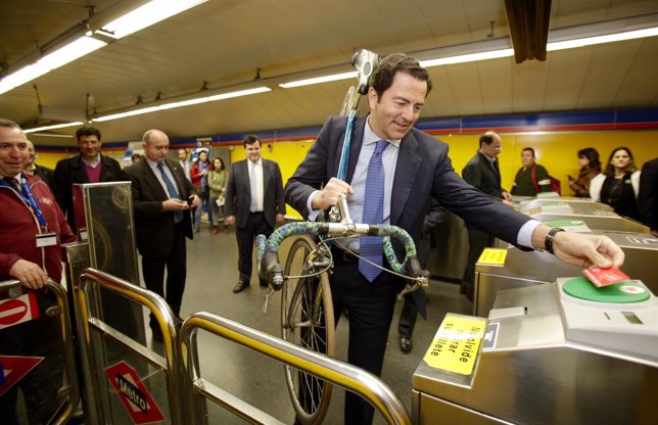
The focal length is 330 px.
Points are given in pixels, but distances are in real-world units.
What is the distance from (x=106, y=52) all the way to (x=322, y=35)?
389cm

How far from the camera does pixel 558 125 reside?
5.57 metres

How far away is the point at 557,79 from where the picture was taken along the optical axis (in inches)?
192

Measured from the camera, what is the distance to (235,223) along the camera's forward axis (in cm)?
363

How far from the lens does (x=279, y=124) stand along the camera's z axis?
28.2ft

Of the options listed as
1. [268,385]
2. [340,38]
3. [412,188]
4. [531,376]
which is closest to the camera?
[531,376]

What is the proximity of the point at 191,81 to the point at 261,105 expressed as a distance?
1.57m

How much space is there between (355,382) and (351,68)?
500cm

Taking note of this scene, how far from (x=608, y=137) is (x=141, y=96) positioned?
10.2 meters

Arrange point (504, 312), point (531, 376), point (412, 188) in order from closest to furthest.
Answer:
point (531, 376)
point (504, 312)
point (412, 188)

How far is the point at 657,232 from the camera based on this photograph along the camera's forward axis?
2590 millimetres

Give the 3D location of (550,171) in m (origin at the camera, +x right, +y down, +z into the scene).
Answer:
(3.86, -0.72, 5.73)

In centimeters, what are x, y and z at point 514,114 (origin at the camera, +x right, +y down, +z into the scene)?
(335, -176, 592)

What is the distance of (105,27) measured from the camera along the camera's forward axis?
11.9 feet

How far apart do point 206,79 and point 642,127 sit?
7827 millimetres

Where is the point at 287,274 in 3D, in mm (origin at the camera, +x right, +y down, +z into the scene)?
(-181, 270, 1435)

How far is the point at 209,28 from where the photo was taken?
473 cm

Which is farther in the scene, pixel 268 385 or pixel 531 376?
pixel 268 385

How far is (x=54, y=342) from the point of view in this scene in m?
1.61

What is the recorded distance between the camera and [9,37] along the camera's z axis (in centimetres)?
490

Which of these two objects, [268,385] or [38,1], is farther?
[38,1]

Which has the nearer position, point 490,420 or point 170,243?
point 490,420

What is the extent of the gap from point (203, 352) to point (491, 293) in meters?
2.01
